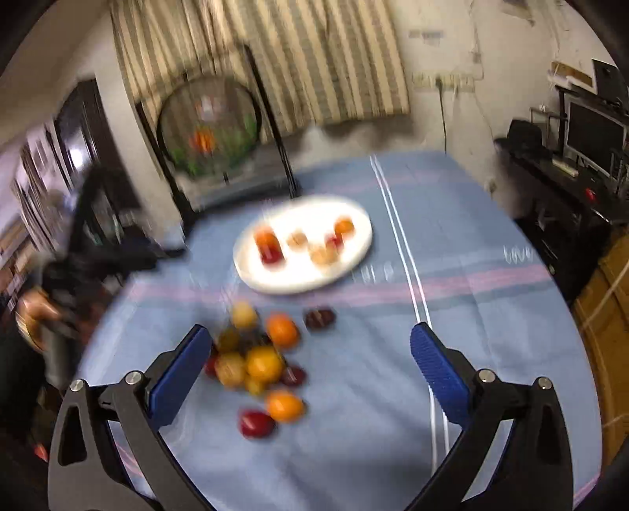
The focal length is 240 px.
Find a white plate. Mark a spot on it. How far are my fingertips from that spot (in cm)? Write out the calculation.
Where the fingertips would meet: at (313, 323), depth ≈ 12.9 cm
White plate: at (313, 215), depth ≈ 51.3 cm
Forward = object depth - fingertip depth = 51.3 - 12.9 = 38.4 cm
Right of the fingertips ≈ 0.2 cm
Down from the fingertips ≈ -12.5 cm
Total distance = sqrt(forward^2 + right^2 + down^2) = sqrt(38.4^2 + 0.2^2 + (-12.5)^2) = 40.4 cm
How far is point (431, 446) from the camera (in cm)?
15.8
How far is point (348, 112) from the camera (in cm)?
95.5
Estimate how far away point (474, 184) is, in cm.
46.3
